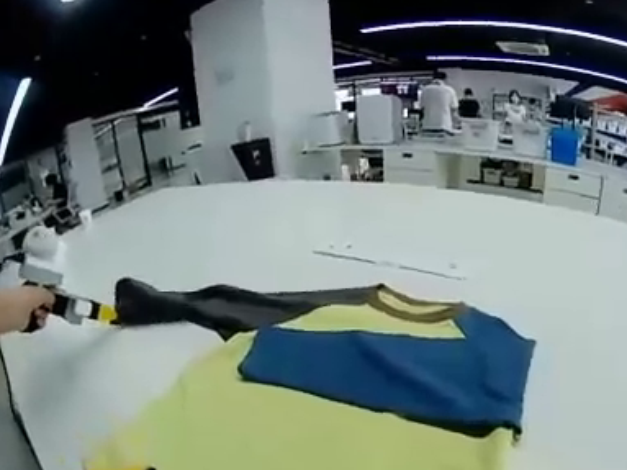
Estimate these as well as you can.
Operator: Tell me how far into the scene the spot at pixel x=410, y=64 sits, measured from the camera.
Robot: 19.5 ft.
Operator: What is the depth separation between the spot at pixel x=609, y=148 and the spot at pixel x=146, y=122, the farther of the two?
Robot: 4.8 ft.
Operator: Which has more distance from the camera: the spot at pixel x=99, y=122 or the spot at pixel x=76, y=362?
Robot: The spot at pixel x=99, y=122.
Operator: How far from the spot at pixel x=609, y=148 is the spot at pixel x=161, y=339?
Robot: 21.7 ft.
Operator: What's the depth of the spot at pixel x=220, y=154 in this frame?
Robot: 11.2 ft.
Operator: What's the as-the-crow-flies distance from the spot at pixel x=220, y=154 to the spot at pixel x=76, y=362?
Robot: 10.6 ft.
